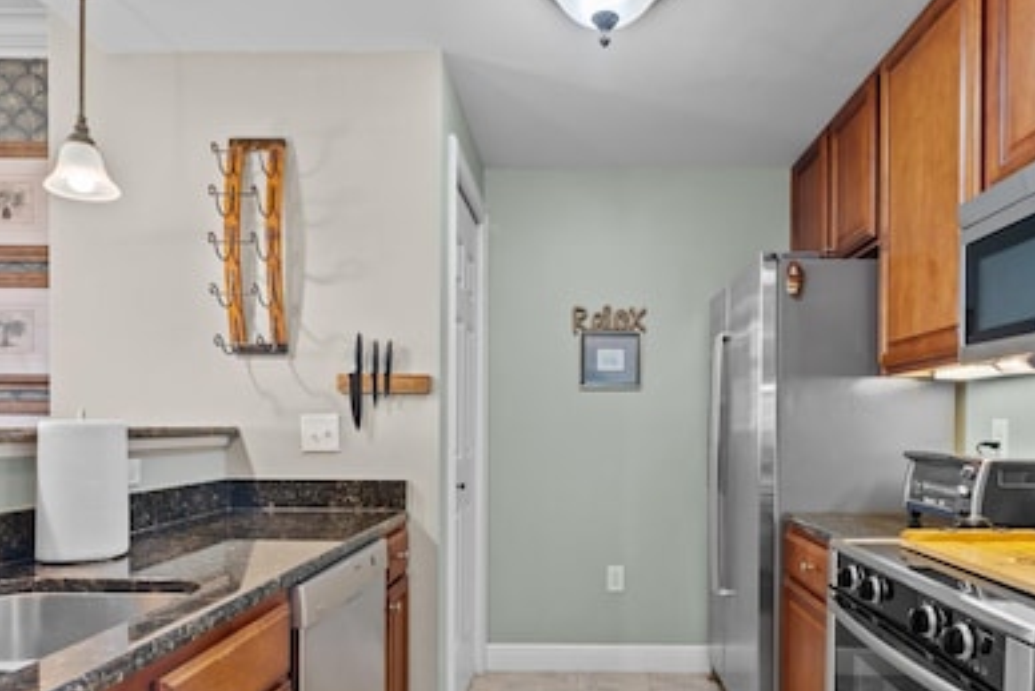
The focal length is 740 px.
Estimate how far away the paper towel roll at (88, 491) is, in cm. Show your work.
Endpoints: (82, 419), (81, 563)
Physical size ≈ 30.1 cm
Size in pixels = √((82 − 81)² + (563 − 419)²) = 144 px
Depth = focal length × physical size / size in pixels = 740 × 30.1 / 144 = 154.7 cm
